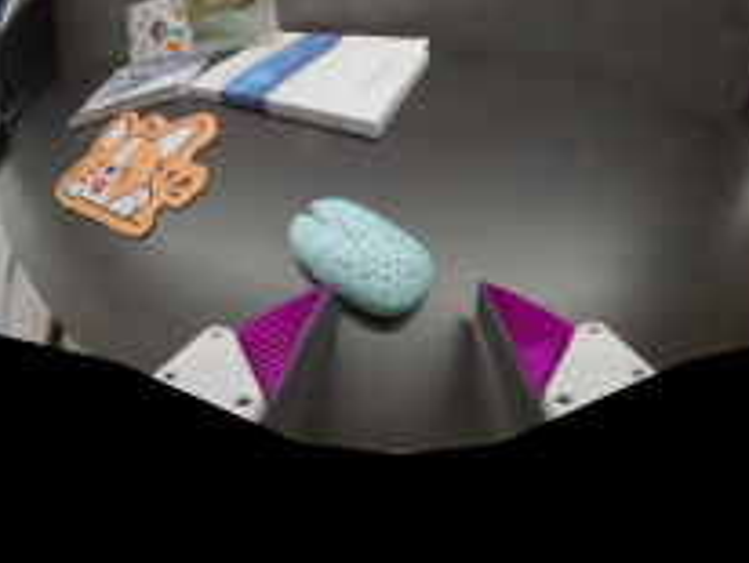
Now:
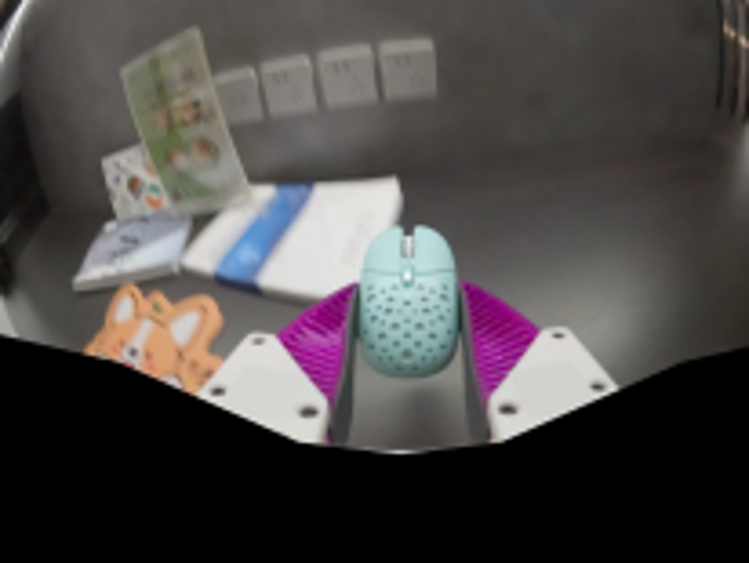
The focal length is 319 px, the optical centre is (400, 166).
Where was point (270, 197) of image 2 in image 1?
[297, 39]
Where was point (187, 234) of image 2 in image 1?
[202, 66]
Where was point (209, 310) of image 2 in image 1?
[205, 124]
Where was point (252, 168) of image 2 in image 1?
[285, 17]
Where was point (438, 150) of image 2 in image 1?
[472, 32]
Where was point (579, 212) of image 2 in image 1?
[600, 120]
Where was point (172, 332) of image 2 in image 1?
[159, 146]
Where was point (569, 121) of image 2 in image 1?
[602, 46]
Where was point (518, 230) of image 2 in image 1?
[538, 112]
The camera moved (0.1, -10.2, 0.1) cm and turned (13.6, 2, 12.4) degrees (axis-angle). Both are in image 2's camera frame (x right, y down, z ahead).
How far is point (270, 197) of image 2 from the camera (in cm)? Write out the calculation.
In image 1: (297, 39)
Lens distortion: too large to triangulate
Depth: about 50.9 cm
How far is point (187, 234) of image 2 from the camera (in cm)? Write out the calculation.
In image 1: (202, 66)
Lens distortion: too large to triangulate
Depth: about 46.1 cm
